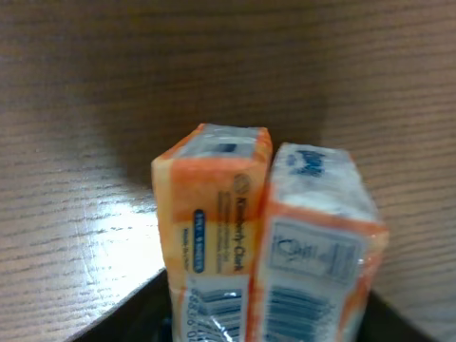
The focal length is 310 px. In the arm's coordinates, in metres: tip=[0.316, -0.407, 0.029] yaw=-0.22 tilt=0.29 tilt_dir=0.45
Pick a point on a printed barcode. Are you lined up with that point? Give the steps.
Printed barcode: at (298, 312)
Going straight down, the gripper lands at: (229, 230)
Gap right in the image ≈ 0.003 m
Gap up in the image ≈ 0.015 m (as if seen from straight overhead; perspective puts the point's pixel below the landing spot)
Image right, in the arm's axes = (cos(yaw), sin(yaw)) = (cos(-0.22), sin(-0.22)) = (0.976, -0.218)
Image up, in the arm's axes = (-sin(yaw), cos(yaw)) = (0.218, 0.976)
Move = gap right * image right + gap up * image up = 0.003 * (0.976, -0.218) + 0.015 * (0.218, 0.976) = (0.006, 0.014) m
Target = tip + move = (0.316, -0.407) + (0.006, 0.014) = (0.322, -0.393) m
Length of the move = sqrt(0.006^2 + 0.014^2) = 0.015 m
Lined up (within 0.02 m)? 0.015 < 0.02, so yes
